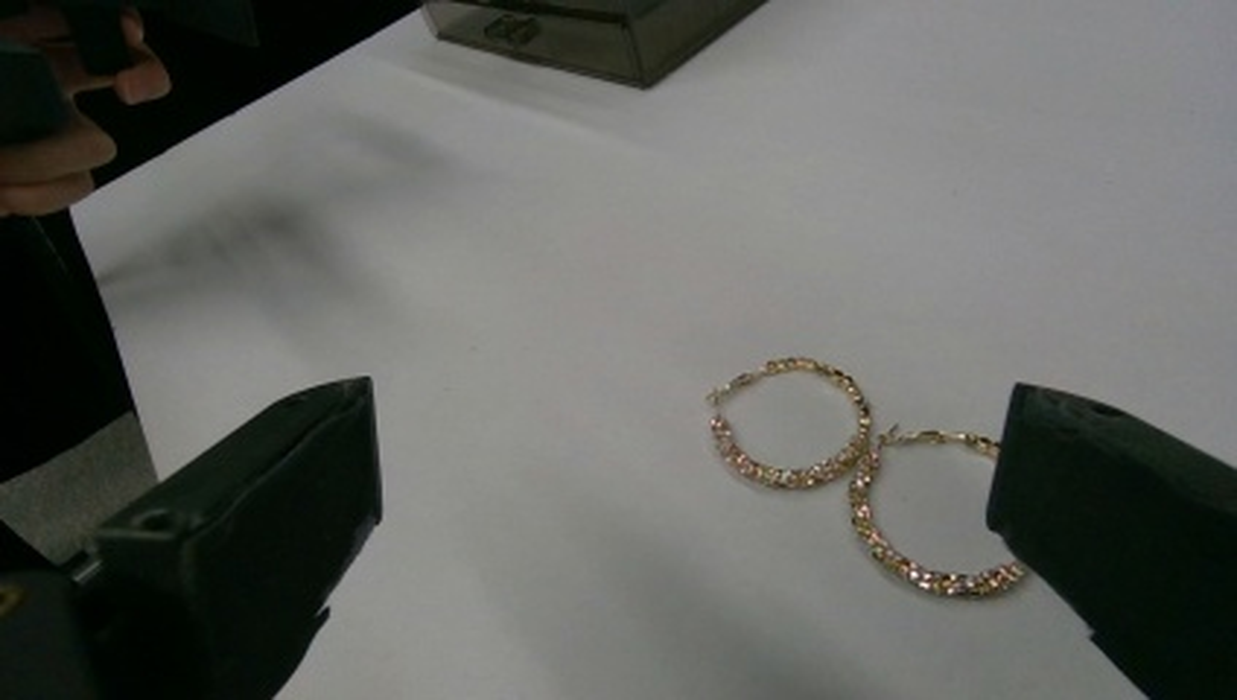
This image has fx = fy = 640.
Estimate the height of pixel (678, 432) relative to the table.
0.0 cm

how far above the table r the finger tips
6.7 cm

